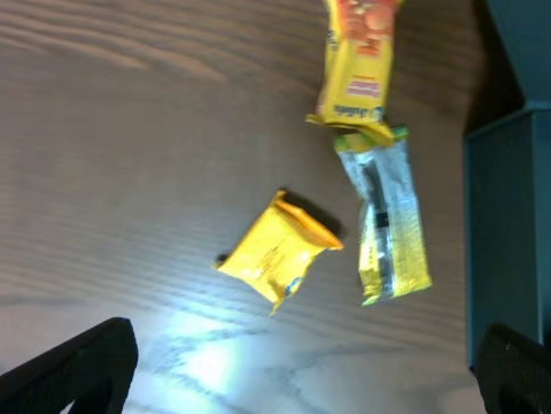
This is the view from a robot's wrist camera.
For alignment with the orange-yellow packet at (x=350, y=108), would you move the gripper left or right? right
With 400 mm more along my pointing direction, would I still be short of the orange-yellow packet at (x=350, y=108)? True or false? False
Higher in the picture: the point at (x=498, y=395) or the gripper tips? The gripper tips
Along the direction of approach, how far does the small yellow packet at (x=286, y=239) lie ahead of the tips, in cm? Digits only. 15.0
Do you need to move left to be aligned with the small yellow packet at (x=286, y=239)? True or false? True
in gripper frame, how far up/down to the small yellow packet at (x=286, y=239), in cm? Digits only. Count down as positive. 6.1
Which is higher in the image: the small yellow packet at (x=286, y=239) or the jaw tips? The small yellow packet at (x=286, y=239)
